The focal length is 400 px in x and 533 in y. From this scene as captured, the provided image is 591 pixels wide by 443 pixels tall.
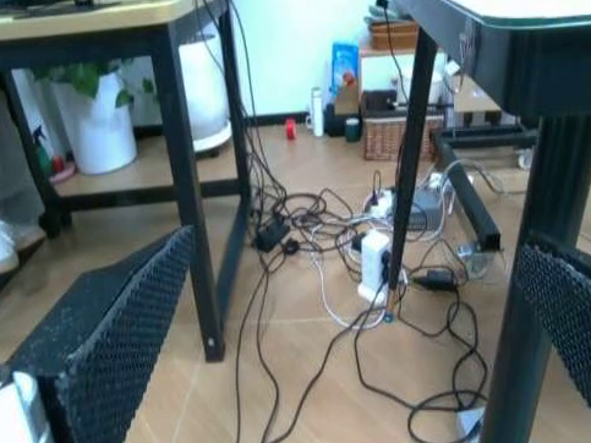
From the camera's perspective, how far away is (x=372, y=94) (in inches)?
87.69

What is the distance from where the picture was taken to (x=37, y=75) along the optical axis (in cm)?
220.5

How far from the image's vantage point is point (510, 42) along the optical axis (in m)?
0.231

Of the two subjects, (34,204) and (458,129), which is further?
(458,129)

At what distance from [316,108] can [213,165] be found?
662 millimetres

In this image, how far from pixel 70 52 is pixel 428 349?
3.482ft

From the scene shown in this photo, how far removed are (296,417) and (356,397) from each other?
163 mm

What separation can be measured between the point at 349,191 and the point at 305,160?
0.417 metres

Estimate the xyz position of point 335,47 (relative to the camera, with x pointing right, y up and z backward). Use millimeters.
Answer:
(249, 775, -2356)

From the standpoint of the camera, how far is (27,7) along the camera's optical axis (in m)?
1.111

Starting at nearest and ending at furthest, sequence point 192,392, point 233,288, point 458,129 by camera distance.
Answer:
1. point 192,392
2. point 233,288
3. point 458,129

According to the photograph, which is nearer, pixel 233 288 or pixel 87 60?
pixel 87 60

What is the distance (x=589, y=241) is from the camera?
140.1 cm

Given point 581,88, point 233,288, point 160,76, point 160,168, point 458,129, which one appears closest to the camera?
point 581,88

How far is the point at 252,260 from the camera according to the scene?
154.6 centimetres

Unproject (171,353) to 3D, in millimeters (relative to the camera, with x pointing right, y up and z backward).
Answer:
(-372, -302, -1224)

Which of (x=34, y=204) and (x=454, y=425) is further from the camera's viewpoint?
(x=34, y=204)

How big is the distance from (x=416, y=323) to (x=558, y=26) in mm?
1052

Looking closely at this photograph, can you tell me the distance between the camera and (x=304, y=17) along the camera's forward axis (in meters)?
2.462

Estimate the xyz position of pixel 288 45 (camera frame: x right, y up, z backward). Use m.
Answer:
(-0.036, 0.829, -2.526)

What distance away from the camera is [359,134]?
2.338m

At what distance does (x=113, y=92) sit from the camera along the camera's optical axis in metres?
2.227

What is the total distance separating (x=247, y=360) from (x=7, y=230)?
0.951 m
